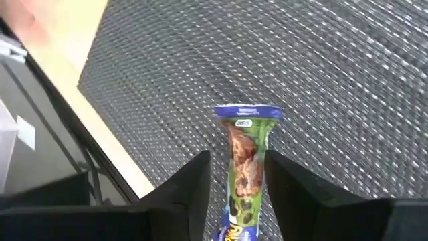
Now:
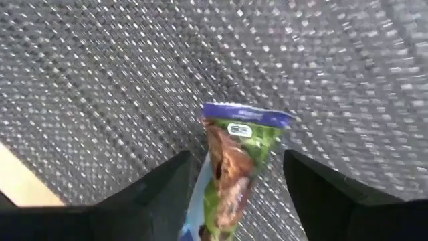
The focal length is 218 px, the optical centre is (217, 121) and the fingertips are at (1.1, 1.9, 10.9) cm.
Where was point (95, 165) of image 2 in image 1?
[164, 155]
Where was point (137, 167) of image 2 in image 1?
[186, 153]
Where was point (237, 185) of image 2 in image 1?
[246, 162]
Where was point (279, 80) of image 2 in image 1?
[274, 85]
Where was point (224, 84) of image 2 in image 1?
[233, 90]
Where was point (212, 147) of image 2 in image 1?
[228, 134]
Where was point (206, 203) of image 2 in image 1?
[229, 177]
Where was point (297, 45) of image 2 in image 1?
[281, 58]
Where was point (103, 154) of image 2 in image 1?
[167, 147]
